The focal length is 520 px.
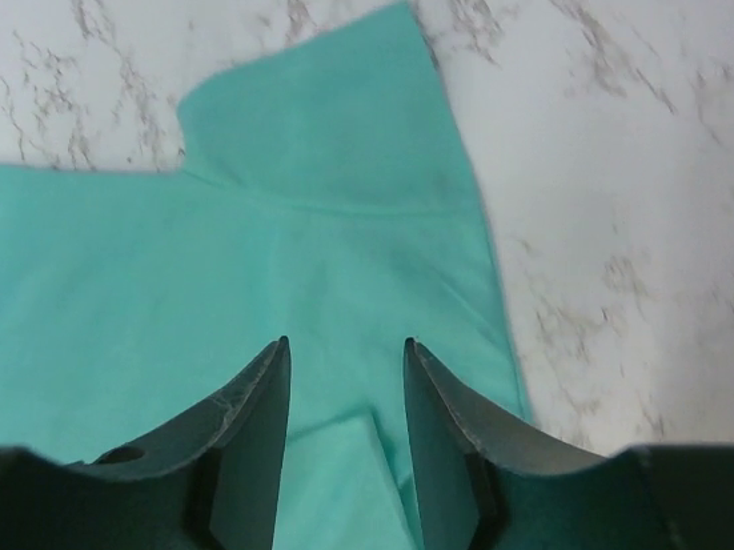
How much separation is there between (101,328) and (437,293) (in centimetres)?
22.1

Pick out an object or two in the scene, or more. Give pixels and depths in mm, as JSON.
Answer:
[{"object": "sleeve", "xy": [315, 116], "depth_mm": 322}]

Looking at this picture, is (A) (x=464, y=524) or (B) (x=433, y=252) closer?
(A) (x=464, y=524)

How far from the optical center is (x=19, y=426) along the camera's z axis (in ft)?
1.136

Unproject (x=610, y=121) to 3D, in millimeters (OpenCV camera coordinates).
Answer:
(138, -87, 299)

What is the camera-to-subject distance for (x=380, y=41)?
1.040 feet

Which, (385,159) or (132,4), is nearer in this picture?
(385,159)

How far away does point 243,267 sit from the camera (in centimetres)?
32.7

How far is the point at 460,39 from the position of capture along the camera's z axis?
1.020 feet

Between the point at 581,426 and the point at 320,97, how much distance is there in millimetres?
249

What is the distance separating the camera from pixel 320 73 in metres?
0.322

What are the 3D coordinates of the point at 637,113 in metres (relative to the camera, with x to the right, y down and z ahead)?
(0.152, -0.091, 0.297)

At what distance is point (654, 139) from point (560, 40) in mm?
78

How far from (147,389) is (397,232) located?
0.627ft

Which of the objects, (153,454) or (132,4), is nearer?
(153,454)

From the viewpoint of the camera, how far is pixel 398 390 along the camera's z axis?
1.025ft

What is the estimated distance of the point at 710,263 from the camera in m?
0.290

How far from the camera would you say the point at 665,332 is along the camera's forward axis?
293 millimetres
